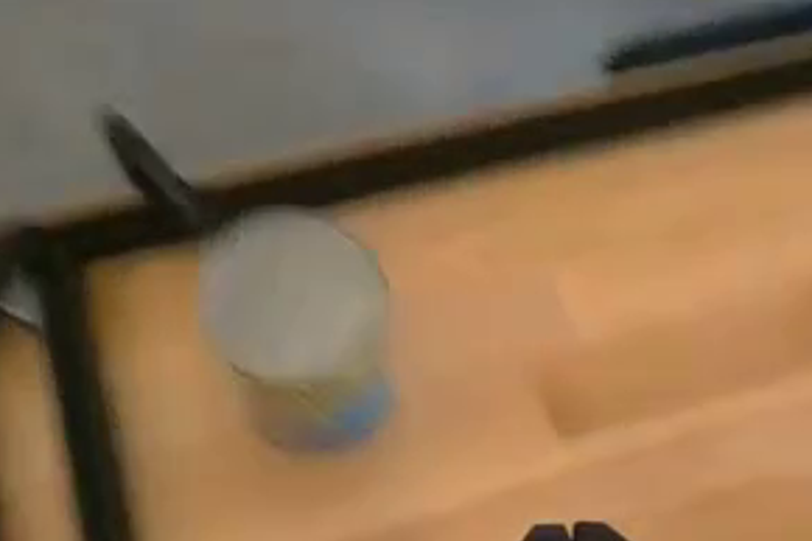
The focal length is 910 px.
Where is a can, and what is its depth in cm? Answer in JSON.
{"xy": [289, 273], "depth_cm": 33.4}
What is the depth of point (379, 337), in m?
0.34
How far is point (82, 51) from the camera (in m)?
1.50
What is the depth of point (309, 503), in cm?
40.4
